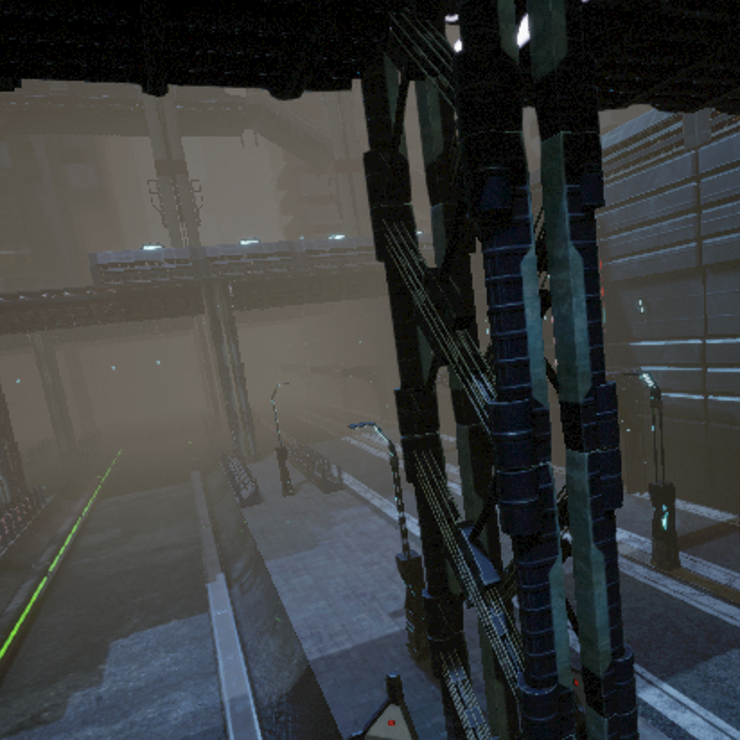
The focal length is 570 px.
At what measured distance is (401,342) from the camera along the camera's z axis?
7.71 m

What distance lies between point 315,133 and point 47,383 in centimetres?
3188

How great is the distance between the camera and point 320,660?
43.6ft

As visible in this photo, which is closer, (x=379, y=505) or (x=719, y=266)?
(x=719, y=266)

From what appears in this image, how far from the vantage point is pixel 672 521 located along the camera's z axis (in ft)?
48.2

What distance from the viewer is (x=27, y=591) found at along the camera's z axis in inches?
874

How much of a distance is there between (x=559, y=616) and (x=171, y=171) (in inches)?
1893

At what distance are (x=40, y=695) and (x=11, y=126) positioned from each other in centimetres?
4621

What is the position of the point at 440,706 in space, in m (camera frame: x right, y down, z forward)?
(1.43, 6.77, 10.76)

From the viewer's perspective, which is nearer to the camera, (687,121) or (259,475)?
(687,121)

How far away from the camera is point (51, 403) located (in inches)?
2116

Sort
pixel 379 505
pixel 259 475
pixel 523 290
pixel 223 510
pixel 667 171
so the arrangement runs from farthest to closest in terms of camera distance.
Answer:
pixel 259 475 → pixel 223 510 → pixel 379 505 → pixel 667 171 → pixel 523 290

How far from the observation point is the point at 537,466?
534 cm

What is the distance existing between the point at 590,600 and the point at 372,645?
365 inches

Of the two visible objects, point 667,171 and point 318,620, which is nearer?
point 318,620

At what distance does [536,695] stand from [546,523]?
1.80 metres

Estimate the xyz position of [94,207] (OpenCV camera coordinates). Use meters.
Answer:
(-28.59, -16.59, 66.36)

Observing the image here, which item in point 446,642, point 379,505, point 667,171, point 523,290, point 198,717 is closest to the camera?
point 523,290

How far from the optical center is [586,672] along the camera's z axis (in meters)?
5.85

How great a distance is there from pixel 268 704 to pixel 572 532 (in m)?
11.0

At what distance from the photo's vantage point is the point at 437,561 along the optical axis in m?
7.86

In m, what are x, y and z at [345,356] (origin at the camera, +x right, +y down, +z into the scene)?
(-2.23, -1.10, 60.56)

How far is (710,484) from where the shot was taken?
18.8m
